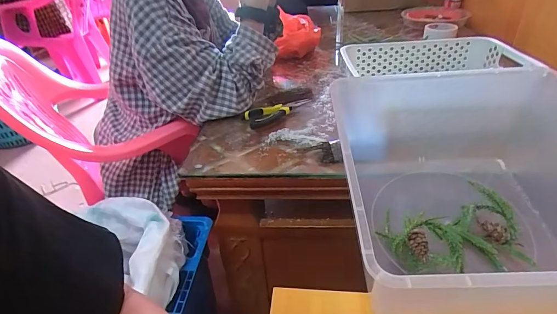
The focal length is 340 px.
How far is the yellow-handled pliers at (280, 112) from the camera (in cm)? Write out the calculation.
Edge pixels: (246, 120), (311, 99)
Actual span across the view ≈ 14.7 cm
Span in pixels = sqrt((311 - 246)^2 + (120 - 99)^2) = 68 px
Depth = focal length * actual span / span in pixels = 340 * 14.7 / 68 = 73.5 cm
